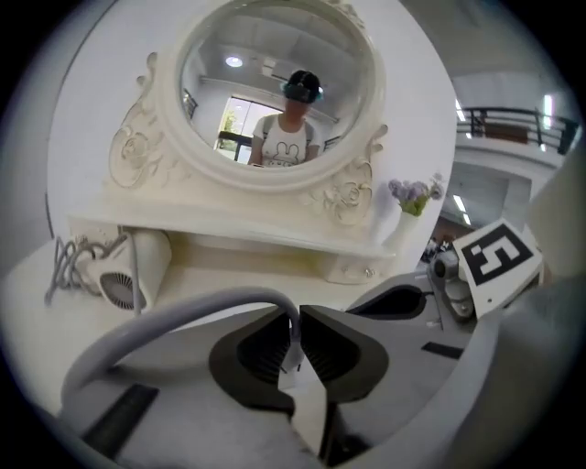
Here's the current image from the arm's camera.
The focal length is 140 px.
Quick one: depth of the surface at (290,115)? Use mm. Roughly 260 mm.
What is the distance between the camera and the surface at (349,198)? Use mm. Roughly 322 mm.
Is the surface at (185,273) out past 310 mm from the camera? No.
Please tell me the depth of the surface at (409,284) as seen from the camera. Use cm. Roughly 12.6 cm.
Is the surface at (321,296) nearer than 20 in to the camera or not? Yes.
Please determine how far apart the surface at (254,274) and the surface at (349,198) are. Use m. Roughly 0.279 m.
